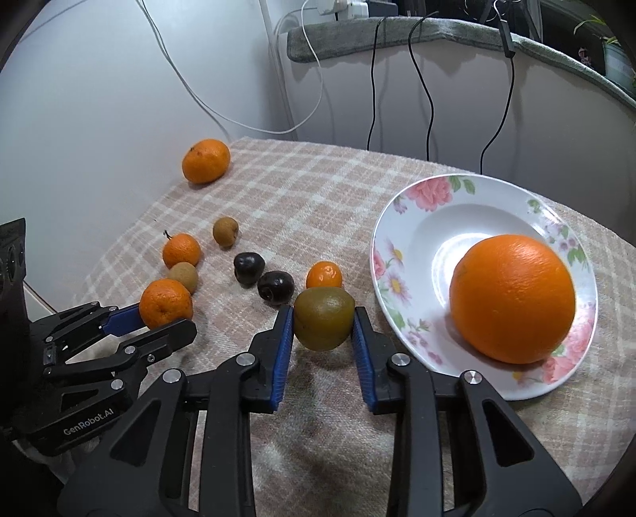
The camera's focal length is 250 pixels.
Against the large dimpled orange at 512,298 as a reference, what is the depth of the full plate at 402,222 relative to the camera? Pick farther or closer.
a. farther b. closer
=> a.
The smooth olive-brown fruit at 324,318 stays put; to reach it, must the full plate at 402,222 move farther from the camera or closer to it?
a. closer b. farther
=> a.
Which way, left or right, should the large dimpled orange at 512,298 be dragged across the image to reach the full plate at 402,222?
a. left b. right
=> a.
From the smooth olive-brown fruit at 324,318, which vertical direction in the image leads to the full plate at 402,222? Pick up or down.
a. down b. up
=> b.
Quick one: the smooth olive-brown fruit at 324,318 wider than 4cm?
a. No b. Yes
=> a.
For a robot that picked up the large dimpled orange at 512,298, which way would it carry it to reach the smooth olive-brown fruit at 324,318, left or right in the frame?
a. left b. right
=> a.
